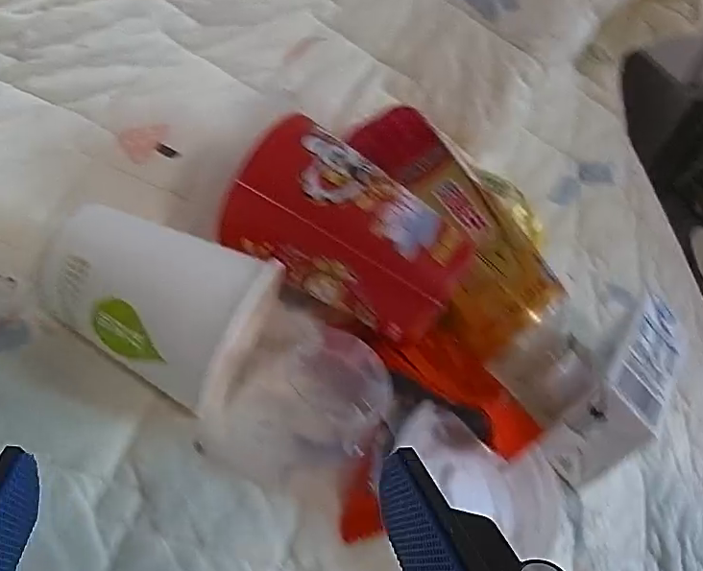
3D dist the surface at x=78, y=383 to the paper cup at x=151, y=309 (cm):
5.7
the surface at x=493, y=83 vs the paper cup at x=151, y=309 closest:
paper cup at x=151, y=309
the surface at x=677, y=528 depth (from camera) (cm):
31.7
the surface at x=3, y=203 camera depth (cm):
25.3
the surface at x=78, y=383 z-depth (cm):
22.8
